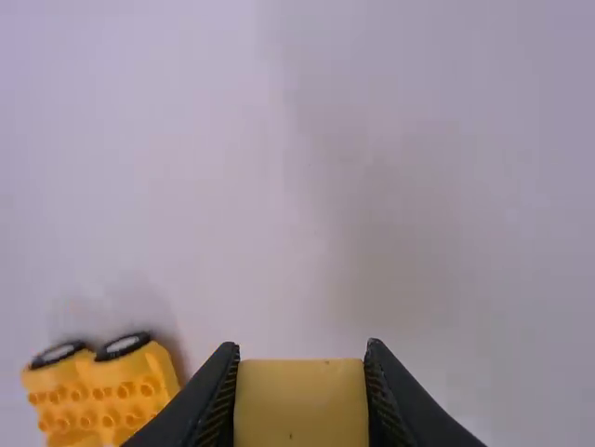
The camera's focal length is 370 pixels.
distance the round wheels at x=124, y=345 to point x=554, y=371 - 19.4 centimetres
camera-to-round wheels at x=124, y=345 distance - 18.1 centimetres
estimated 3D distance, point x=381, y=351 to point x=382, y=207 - 8.2 centimetres
